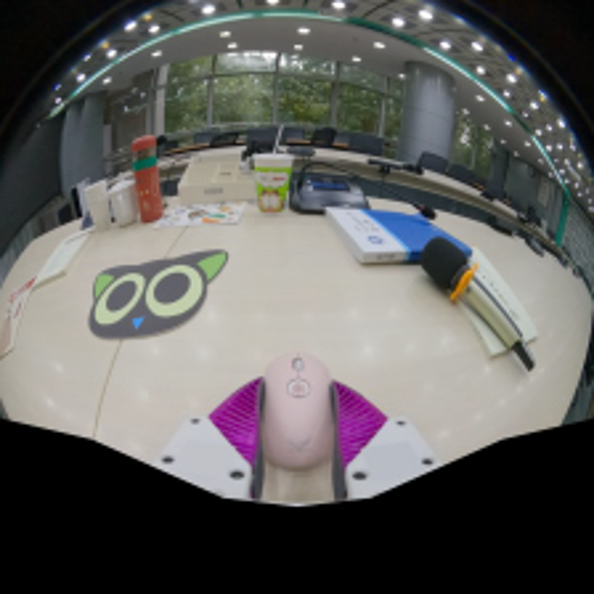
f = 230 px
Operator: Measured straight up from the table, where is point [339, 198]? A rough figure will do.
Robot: Its height is 3 cm.
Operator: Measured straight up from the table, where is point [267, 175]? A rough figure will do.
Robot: Its height is 10 cm.
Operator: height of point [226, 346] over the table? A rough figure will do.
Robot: Its height is 0 cm.
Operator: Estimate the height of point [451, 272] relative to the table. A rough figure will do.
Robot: It's 5 cm up.
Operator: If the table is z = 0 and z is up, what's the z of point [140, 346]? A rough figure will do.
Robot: Its height is 0 cm.
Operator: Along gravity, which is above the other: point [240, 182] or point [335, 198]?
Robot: It's point [240, 182].
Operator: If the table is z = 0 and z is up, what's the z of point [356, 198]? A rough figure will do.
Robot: It's 4 cm up.
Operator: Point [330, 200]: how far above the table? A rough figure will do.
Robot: It's 3 cm up.
